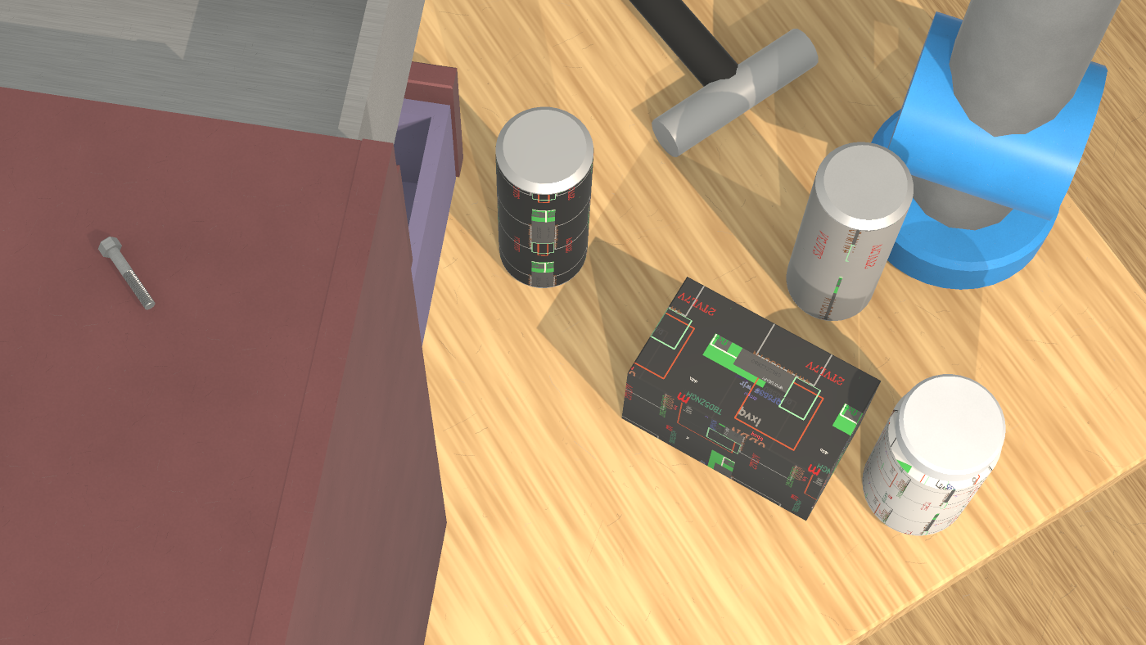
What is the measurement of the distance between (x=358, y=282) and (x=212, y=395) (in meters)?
0.061

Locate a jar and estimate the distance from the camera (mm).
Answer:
[933, 454], 985 mm

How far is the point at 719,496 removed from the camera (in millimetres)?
1091

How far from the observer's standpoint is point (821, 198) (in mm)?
1019

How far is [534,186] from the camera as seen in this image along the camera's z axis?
3.336 ft

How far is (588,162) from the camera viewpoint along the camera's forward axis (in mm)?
1024

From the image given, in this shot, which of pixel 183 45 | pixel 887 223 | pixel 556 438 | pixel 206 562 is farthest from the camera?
pixel 556 438

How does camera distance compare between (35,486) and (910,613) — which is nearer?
(35,486)

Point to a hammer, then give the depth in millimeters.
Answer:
[718,74], 1170 millimeters

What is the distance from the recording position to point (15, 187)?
0.649 m

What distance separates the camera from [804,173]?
117.2 cm

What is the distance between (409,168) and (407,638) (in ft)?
0.805

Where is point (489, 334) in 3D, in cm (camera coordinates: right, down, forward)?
(-4.9, 0.7, 112.7)

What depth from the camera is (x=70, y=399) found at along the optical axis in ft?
2.035

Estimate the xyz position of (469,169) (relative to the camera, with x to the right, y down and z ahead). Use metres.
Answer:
(-0.064, -0.094, 1.168)

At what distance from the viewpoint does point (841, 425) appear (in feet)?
3.375

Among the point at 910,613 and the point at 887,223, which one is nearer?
the point at 887,223

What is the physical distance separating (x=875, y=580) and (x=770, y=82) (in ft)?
1.027

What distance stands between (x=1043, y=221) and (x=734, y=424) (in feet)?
0.794
